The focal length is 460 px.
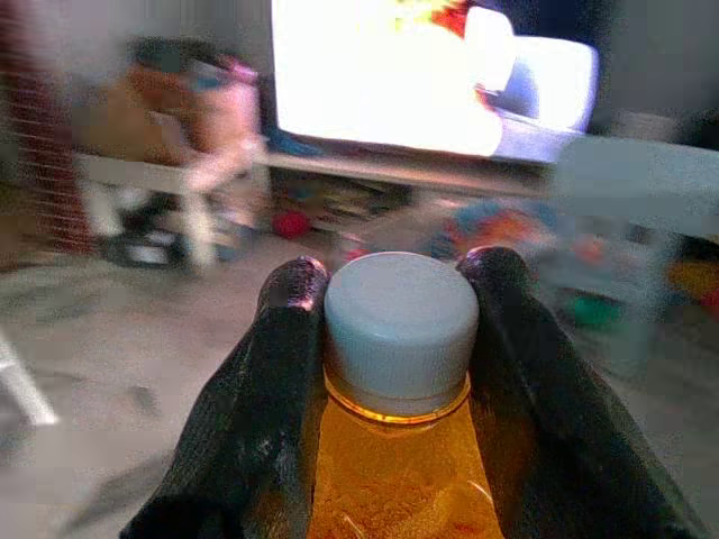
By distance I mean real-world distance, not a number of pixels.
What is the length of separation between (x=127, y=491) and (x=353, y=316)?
41.03 inches

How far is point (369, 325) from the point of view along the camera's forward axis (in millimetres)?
72

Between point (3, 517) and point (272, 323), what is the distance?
3.721ft

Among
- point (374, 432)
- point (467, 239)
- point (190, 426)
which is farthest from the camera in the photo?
point (467, 239)

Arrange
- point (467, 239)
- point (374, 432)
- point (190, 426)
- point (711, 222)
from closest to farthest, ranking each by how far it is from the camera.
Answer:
1. point (190, 426)
2. point (374, 432)
3. point (711, 222)
4. point (467, 239)

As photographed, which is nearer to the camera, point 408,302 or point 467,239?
point 408,302

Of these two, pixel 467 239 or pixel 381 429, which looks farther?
pixel 467 239

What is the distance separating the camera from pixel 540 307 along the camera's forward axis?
75 millimetres

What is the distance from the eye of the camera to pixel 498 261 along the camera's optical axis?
0.295 ft

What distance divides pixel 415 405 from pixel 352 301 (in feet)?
0.068

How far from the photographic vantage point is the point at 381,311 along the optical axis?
75mm

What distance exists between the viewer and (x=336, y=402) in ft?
0.266

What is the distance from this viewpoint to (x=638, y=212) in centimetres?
96.4

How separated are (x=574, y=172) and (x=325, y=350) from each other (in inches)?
41.55

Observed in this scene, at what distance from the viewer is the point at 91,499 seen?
2.901ft

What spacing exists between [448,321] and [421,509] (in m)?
0.041

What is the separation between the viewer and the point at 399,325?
0.072 m

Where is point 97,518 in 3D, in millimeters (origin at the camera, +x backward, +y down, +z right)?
(-859, 486, -503)

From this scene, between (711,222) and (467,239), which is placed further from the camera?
(467,239)

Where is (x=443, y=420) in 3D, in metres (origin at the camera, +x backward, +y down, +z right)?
(-0.082, 0.028, 0.015)

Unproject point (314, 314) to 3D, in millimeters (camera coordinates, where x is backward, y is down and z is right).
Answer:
(-75, 8, -8)

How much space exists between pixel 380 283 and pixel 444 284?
12mm

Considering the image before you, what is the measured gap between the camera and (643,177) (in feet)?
3.105
